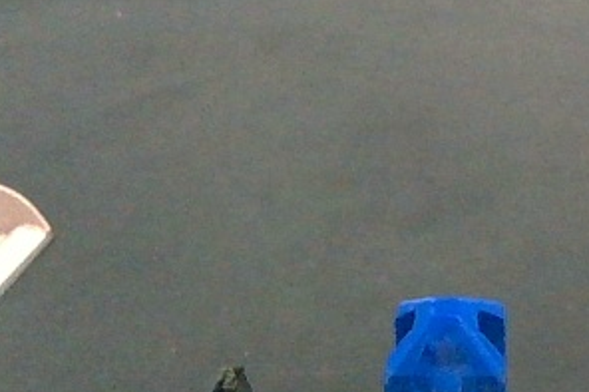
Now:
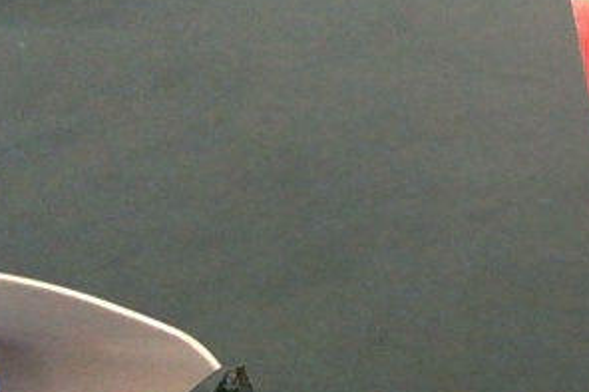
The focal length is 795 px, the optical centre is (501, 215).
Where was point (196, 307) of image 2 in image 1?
[350, 233]
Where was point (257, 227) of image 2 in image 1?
[390, 168]
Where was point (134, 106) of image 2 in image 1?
[241, 67]
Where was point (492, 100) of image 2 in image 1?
out of view
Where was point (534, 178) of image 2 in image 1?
out of view
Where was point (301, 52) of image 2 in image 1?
[392, 22]
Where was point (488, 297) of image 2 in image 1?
out of view
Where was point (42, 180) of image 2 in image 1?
[170, 127]
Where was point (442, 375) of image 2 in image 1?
out of view
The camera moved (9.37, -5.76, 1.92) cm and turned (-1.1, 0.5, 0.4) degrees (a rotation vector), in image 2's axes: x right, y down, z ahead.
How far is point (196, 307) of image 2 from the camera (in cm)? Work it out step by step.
In image 1: (350, 233)
Lens distortion: small
With the camera's turn undone = (350, 233) rotated by (1.1, -0.5, -0.4) degrees = (343, 219)
Disparity in x = 343 − 196 = 147 px
Pixels from centre = 343 − 501 = -158 px
Depth = (focal length × move right − pixels from centre × move ahead) ÷ disparity = (795 × 9.37 − (-158) × 1.92) ÷ 147 = (7449.15 − (-303.36)) ÷ 147 = 7752.51 ÷ 147 = 52.7 cm
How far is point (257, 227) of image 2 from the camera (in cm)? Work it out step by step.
In image 1: (390, 168)
Lens distortion: small
With the camera's turn undone = (390, 168) rotated by (1.1, -0.5, -0.4) degrees = (382, 153)
Disparity in x = 382 − 257 = 125 px
Pixels from centre = 382 − 501 = -119 px
Depth = (focal length × move right − pixels from centre × move ahead) ÷ disparity = (795 × 9.37 − (-119) × 1.92) ÷ 125 = (7449.15 − (-228.48)) ÷ 125 = 7677.63 ÷ 125 = 61.4 cm
